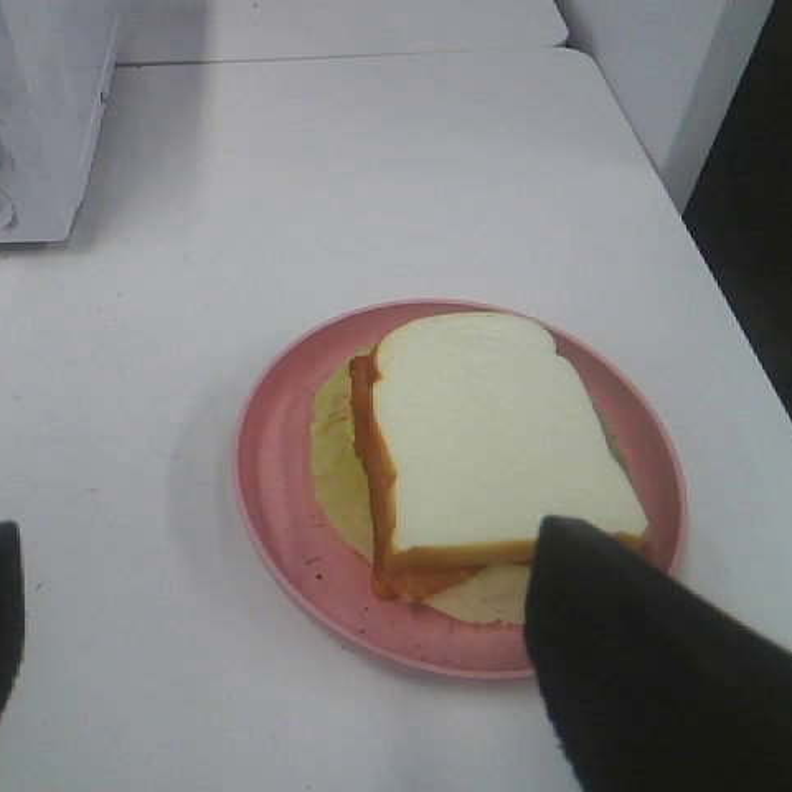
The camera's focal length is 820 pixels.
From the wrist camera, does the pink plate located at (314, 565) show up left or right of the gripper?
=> right
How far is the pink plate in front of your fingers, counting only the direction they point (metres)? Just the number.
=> 0.222
